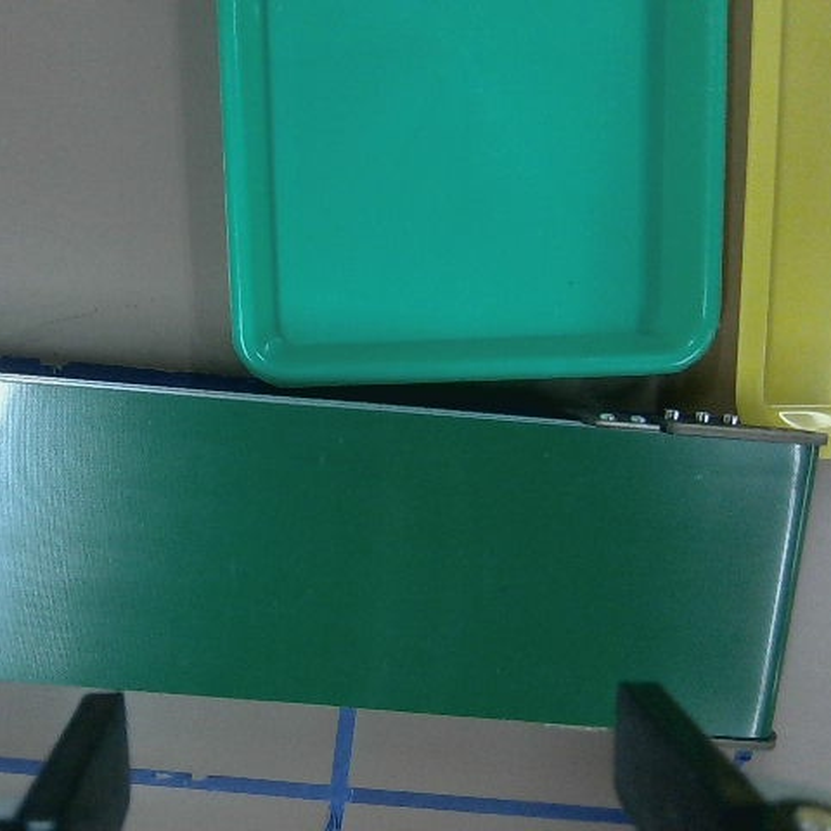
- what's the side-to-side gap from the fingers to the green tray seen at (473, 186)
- Something like 8 cm to the right.
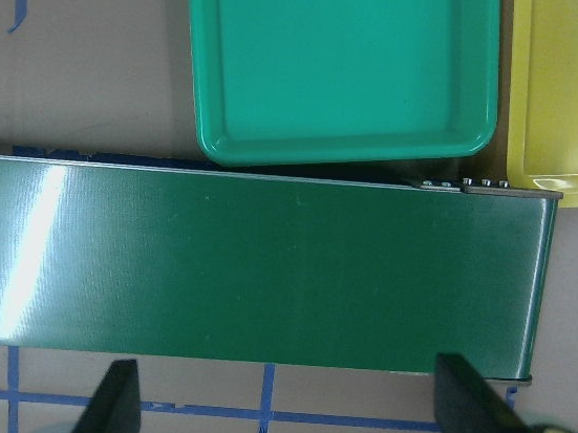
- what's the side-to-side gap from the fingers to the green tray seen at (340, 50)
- Something like 7 cm to the right.
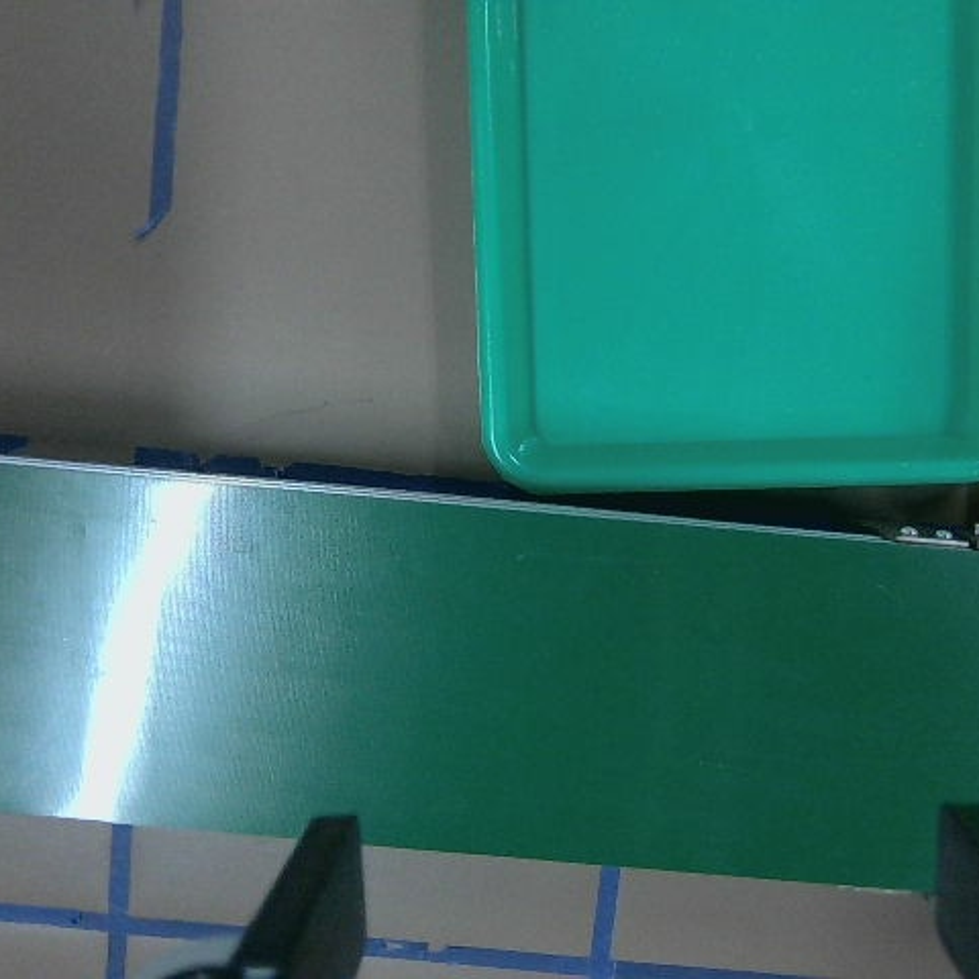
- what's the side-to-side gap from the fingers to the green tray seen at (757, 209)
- Something like 7 cm to the right.
